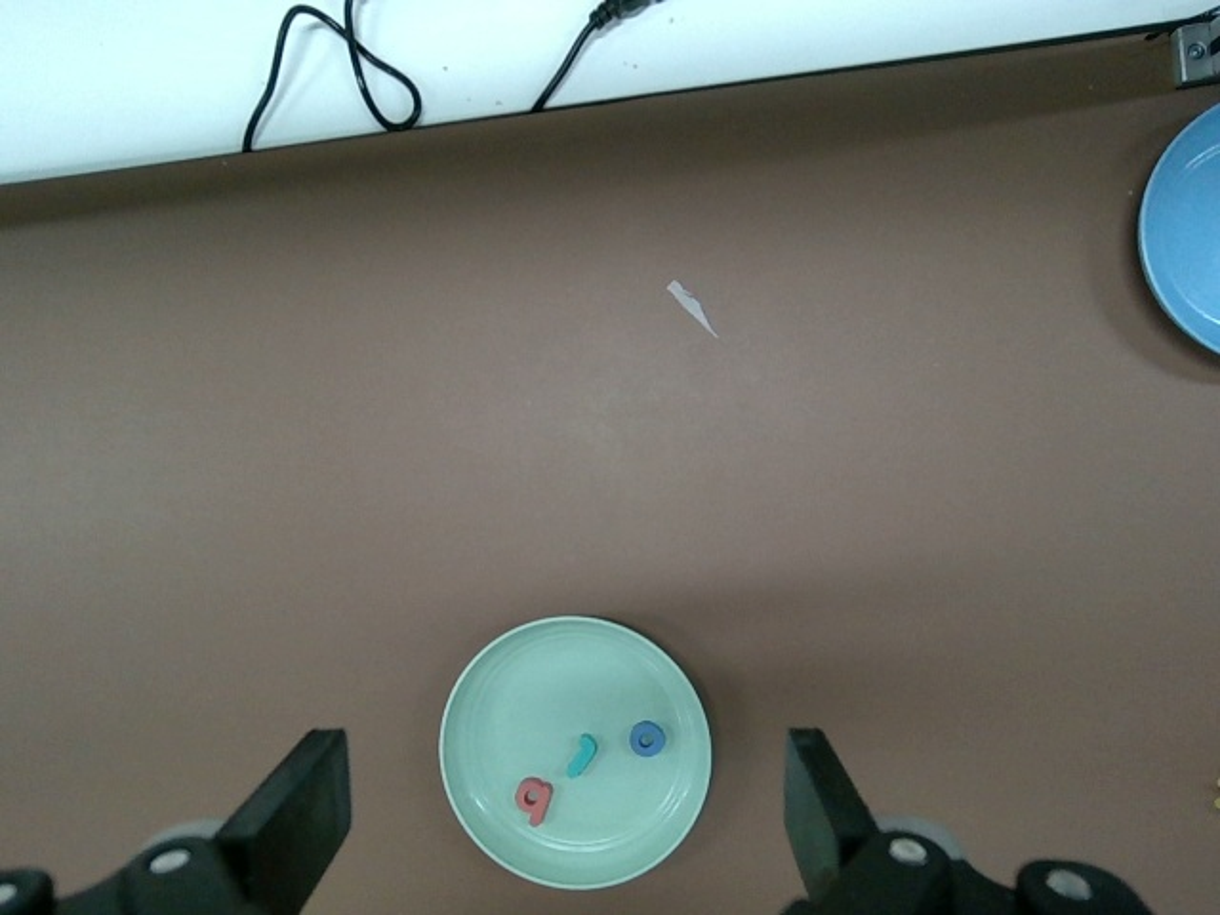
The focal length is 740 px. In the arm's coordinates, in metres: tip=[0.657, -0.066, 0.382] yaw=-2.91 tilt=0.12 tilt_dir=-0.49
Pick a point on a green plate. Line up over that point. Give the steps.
Green plate: pixel (561, 677)
Going straight down, the gripper lands at: (649, 542)
Gap right in the image ≈ -0.068 m
Gap up in the image ≈ -0.099 m
Image right, in the arm's axes = (cos(yaw), sin(yaw)) = (cos(-2.91), sin(-2.91)) = (-0.973, -0.230)
Image up, in the arm's axes = (-sin(yaw), cos(yaw)) = (0.230, -0.973)
Move = gap right × image right + gap up × image up = -0.068 × (-0.973, -0.230) + (-0.099) × (0.230, -0.973) = (0.043, 0.112) m
Goal = tip + move = (0.657, -0.066) + (0.043, 0.112) = (0.700, 0.046) m
Length of the move = √(0.043² + 0.112²) = 0.120 m
Lined up before moving (within 0.02 m)? 0.120 ≥ 0.02, so no
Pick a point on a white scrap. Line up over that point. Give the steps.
White scrap: pixel (675, 286)
Going straight down, the gripper lands at: (649, 542)
Gap right in the image ≈ 0.023 m
Gap up in the image ≈ 0.191 m
Image right, in the arm's axes = (cos(yaw), sin(yaw)) = (cos(-2.91), sin(-2.91)) = (-0.973, -0.230)
Image up, in the arm's axes = (-sin(yaw), cos(yaw)) = (0.230, -0.973)
Move = gap right × image right + gap up × image up = 0.023 × (-0.973, -0.230) + 0.191 × (0.230, -0.973) = (0.022, -0.191) m
Goal = tip + move = (0.657, -0.066) + (0.022, -0.191) = (0.679, -0.257) m
Length of the move = √(0.022² + (-0.191)²) = 0.192 m
Lined up before moving (within 0.02 m)? 0.192 ≥ 0.02, so no
